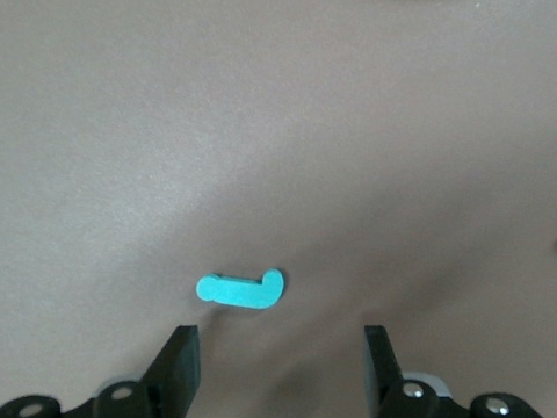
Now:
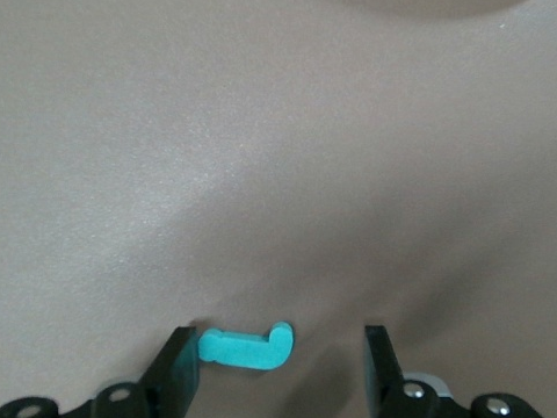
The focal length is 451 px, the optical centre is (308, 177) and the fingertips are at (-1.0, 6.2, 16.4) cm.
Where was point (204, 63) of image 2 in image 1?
[206, 34]
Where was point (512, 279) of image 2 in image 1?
[491, 249]
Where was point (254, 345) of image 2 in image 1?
[248, 287]
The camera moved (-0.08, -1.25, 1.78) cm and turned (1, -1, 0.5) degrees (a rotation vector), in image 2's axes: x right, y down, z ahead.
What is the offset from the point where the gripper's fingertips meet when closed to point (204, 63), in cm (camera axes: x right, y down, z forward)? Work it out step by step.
Same point in image 1: (206, 34)
Lens distortion: small
With the camera's turn undone = (206, 34) rotated by (-1, 1, -0.5) degrees = (214, 44)
Parallax in y = 44 - 63 = -19 px
Pixels from centre = 44 - 177 = -133 px
Depth = (focal length * move down - pixels from centre * move ahead) / parallax = (451 * (-1.25) - (-133) * 1.78) / (-19) = (-563.75 - (-236.74)) / (-19) = -327.01 / (-19) = 17.2 cm
Right of the camera = (x - centre x) * depth / focal length = (204 - 308) * 17.2 / 451 = -4.0 cm
Down from the camera = (y - centre y) * depth / focal length = (63 - 177) * 17.2 / 451 = -4.3 cm
Offset = (right, down, depth) - fingertips = (-4.0, -4.3, 17.2) - (-1.0, 6.2, 16.4) = (-3.0, -10.5, 0.8) cm
Is that point where the fingertips would close? no
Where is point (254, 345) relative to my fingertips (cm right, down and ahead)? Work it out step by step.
Same point in image 1: (248, 287)
Lens distortion: small
With the camera's turn undone = (248, 287) rotated by (-1, 1, -0.5) degrees = (257, 296)
Parallax in y = 296 - 345 = -49 px
Pixels from centre = 296 - 177 = 119 px
Depth = (focal length * move down - pixels from centre * move ahead) / parallax = (451 * (-1.25) - 119 * 1.78) / (-49) = (-563.75 - 211.82) / (-49) = -775.57 / (-49) = 15.8 cm
Right of the camera = (x - centre x) * depth / focal length = (254 - 308) * 15.8 / 451 = -1.9 cm
Down from the camera = (y - centre y) * depth / focal length = (345 - 177) * 15.8 / 451 = 5.9 cm
Offset = (right, down, depth) - fingertips = (-1.9, 5.9, 15.8) - (-1.0, 6.2, 16.4) = (-0.9, -0.3, -0.6) cm
Is that point where the fingertips would close? yes
